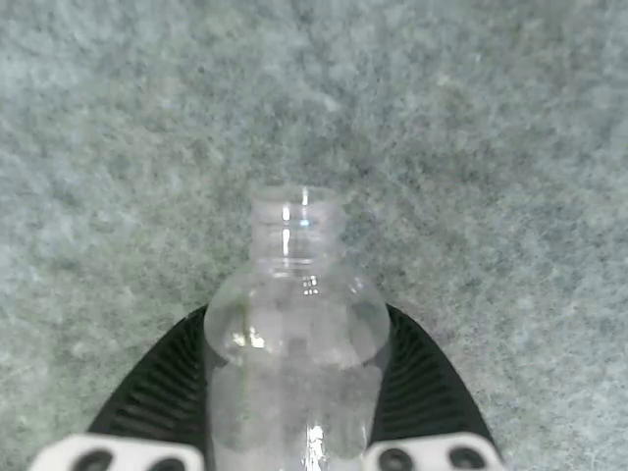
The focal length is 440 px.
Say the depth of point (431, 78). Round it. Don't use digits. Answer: Ten centimetres.
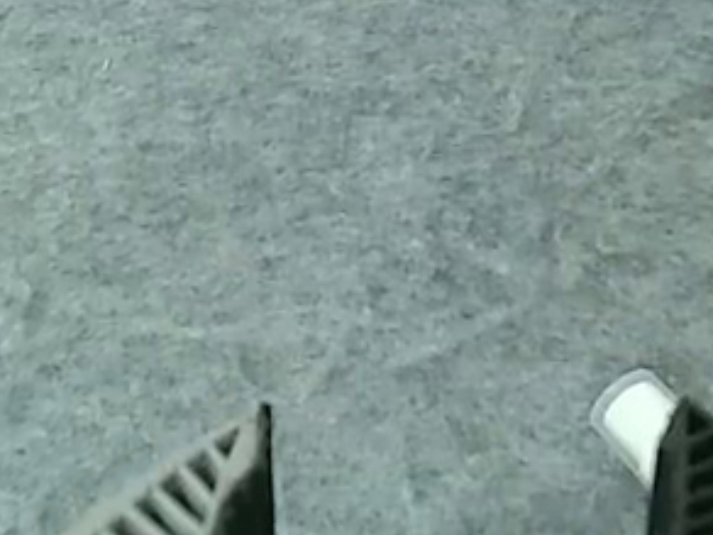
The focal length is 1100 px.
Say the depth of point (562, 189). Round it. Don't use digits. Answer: Twenty-five centimetres.
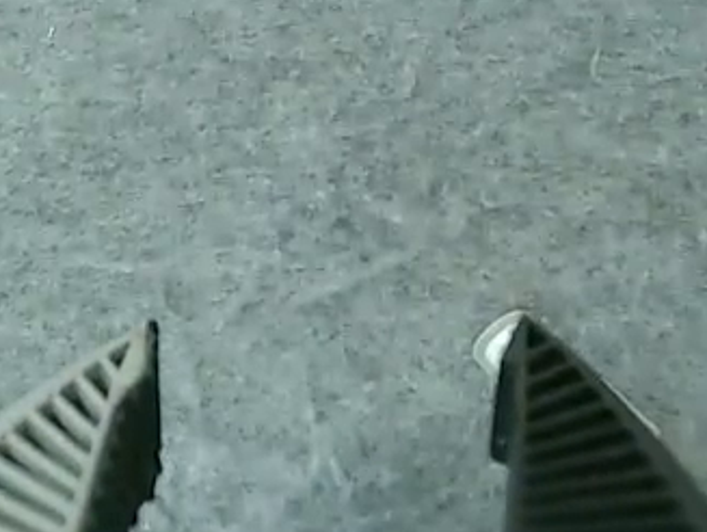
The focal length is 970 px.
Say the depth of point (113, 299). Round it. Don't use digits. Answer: Twenty-three centimetres.
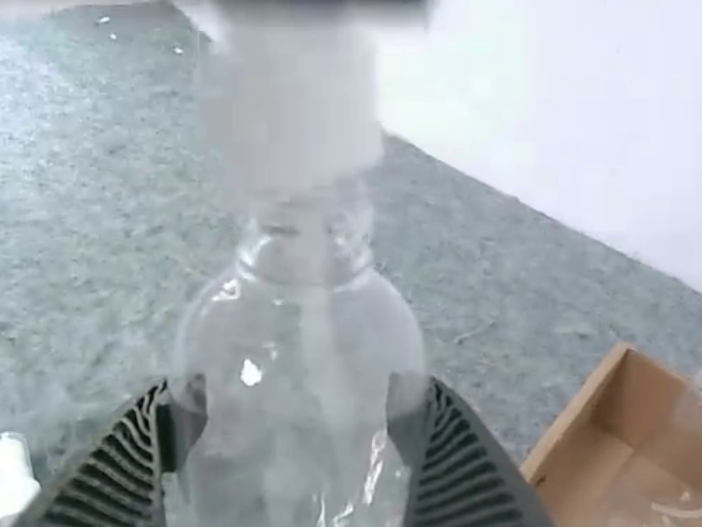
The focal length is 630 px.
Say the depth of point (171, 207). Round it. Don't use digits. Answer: Forty-one centimetres.
